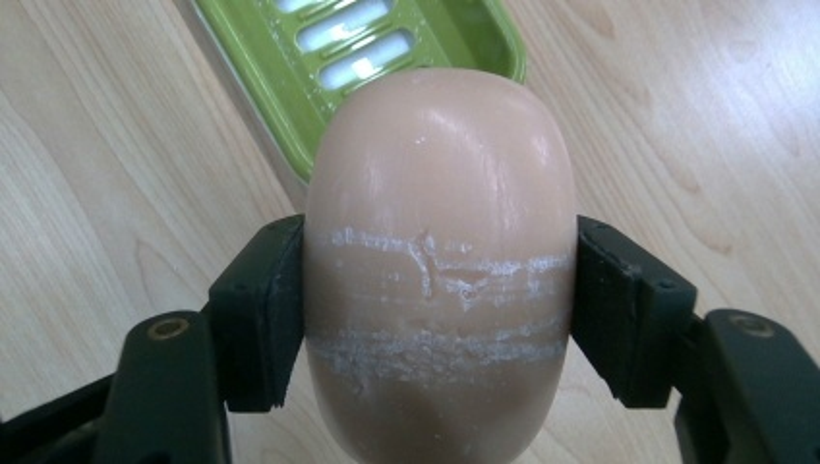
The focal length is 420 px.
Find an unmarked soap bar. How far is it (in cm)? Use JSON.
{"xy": [439, 258], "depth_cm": 7.6}
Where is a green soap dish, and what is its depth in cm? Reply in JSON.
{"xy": [306, 49], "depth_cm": 16.4}
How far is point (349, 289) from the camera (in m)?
0.079
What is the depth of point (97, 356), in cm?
16.1
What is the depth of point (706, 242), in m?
0.194
